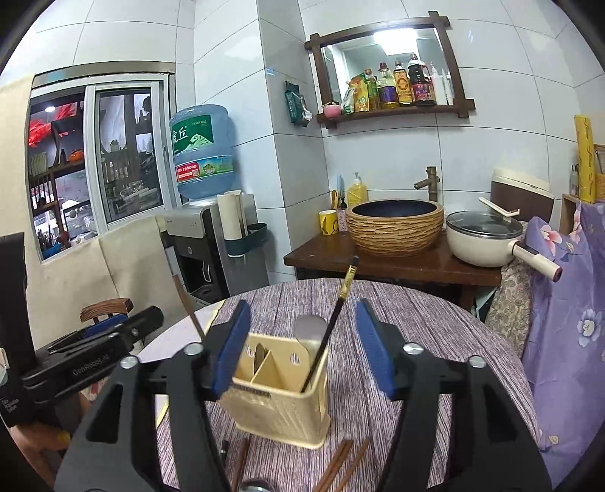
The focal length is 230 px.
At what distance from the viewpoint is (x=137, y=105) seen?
2.506ft

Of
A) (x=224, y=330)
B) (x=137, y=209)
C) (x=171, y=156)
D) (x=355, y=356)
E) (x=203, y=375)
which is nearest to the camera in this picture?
(x=203, y=375)

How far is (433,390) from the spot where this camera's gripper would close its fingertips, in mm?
85

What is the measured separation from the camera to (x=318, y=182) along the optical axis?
1.110 metres

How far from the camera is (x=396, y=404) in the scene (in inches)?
10.35

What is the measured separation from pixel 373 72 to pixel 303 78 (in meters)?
0.348

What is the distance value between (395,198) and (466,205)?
1.157ft

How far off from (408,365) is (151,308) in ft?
0.592

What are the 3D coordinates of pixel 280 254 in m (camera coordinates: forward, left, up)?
(1.006, 0.097, -0.042)

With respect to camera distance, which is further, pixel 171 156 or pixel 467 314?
pixel 171 156

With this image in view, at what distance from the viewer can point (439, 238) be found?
2.729ft

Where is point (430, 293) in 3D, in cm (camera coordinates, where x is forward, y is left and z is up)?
(66.4, -41.1, -15.8)

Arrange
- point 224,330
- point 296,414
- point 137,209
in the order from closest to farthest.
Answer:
point 224,330, point 296,414, point 137,209

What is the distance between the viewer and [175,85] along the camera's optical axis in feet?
2.808

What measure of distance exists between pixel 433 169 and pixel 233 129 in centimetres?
87.7

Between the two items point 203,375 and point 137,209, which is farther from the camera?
point 137,209

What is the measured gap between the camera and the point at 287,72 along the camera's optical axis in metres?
0.844

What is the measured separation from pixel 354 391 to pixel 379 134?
1044 mm

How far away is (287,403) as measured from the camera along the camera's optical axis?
17.4 cm

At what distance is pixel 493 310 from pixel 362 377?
0.530 metres

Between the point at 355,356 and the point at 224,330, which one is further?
the point at 355,356

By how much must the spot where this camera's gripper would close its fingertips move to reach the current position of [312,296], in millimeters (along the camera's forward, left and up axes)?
(466, -24, -98)

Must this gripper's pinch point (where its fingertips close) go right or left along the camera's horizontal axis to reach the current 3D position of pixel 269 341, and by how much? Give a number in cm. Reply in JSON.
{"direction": "left", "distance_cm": 3.9}

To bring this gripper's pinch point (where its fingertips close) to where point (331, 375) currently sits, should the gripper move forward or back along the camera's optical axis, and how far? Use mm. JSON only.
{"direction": "forward", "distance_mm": 214}

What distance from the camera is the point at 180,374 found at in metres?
0.065

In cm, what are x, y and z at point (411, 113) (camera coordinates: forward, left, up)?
(83.4, -48.3, 58.2)

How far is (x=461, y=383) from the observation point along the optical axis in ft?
0.198
